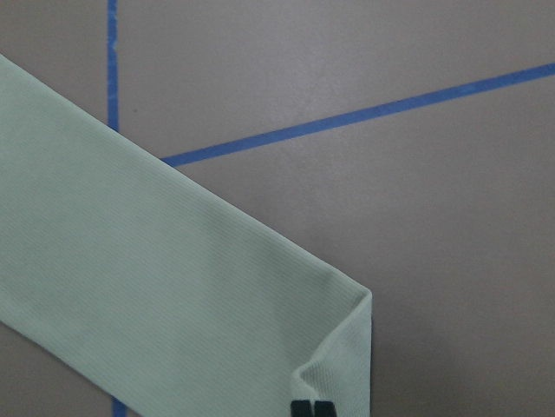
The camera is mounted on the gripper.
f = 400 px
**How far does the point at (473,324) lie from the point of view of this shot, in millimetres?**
243 millimetres, roughly.

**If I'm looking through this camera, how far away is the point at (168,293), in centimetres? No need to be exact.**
Around 28 centimetres.

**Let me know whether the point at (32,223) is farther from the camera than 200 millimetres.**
Yes.

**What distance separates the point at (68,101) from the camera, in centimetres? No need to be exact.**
I'd say 36 centimetres.

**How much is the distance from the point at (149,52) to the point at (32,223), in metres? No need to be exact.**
I'd say 0.18 metres.

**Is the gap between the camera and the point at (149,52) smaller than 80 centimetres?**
Yes.

